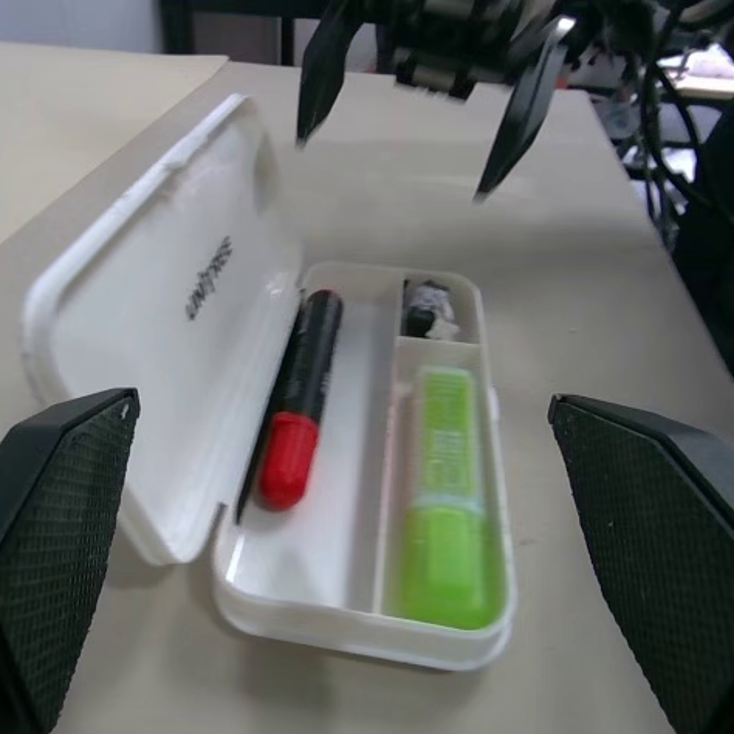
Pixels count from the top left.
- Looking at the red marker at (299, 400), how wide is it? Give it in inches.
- roughly 0.6 in
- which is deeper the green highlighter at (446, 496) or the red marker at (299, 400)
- Farther: the red marker
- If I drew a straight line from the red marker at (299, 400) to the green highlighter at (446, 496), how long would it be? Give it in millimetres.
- Estimated: 61 mm.
